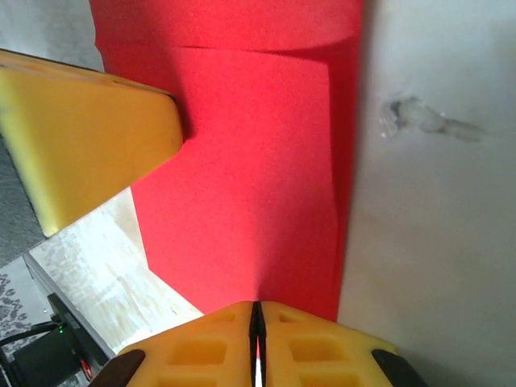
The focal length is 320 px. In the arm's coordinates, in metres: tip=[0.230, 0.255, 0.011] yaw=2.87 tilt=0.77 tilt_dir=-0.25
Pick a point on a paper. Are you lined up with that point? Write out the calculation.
Paper: at (251, 170)
Going straight down, the gripper lands at: (263, 313)
Offset right in the picture ≈ -0.003 m
Offset up in the picture ≈ 0.046 m
Picture right, in the arm's axes = (cos(yaw), sin(yaw)) = (cos(2.87), sin(2.87)) = (-0.963, 0.268)
Picture up, in the arm's axes = (-sin(yaw), cos(yaw)) = (-0.268, -0.963)
Move = offset right × picture right + offset up × picture up = -0.003 × (-0.963, 0.268) + 0.046 × (-0.268, -0.963) = (-0.009, -0.045) m
Target = tip + move = (0.230, 0.255) + (-0.009, -0.045) = (0.221, 0.210) m
Length of the move = √((-0.009)² + (-0.045)²) = 0.046 m
Lined up (within 0.02 m)? 0.046 ≥ 0.02, so no
